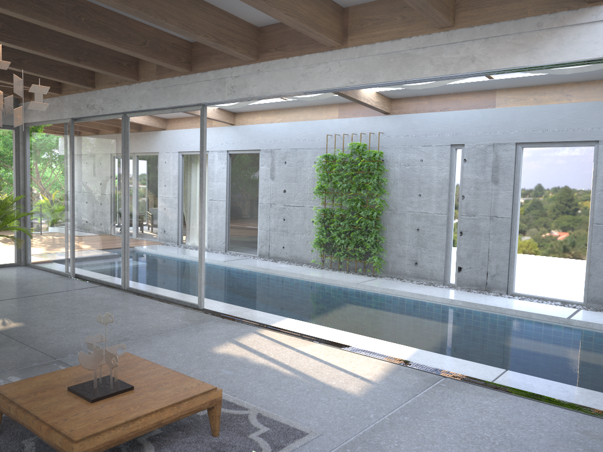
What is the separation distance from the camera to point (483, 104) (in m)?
8.77

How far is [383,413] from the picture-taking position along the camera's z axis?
4.00 metres

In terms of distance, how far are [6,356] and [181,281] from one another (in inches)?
104

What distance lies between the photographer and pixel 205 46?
6.55 m

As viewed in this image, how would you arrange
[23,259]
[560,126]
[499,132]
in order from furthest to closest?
[23,259] → [499,132] → [560,126]

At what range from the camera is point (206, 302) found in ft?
24.6

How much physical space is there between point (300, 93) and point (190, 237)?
2.62m

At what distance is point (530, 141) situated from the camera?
824 centimetres

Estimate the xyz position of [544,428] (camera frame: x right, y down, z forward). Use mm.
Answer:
(1780, 1483, 3817)

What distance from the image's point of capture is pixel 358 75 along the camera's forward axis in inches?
205

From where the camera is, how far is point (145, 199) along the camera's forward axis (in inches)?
306

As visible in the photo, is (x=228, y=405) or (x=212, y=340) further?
(x=212, y=340)

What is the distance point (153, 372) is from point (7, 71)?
6.67m

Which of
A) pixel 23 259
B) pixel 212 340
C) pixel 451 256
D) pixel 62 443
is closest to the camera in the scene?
pixel 62 443

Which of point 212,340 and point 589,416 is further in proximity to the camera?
point 212,340

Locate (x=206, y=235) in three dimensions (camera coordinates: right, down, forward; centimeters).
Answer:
(-239, 25, 1321)

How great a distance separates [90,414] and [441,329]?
15.4 ft

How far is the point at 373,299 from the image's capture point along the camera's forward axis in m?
8.32

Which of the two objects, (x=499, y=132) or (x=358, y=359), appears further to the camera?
(x=499, y=132)

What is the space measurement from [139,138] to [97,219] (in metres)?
1.75

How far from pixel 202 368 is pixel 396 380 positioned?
5.82 feet

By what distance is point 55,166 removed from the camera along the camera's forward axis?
9.27 metres

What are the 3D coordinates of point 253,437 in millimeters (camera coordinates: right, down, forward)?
(-326, 1436, 3542)
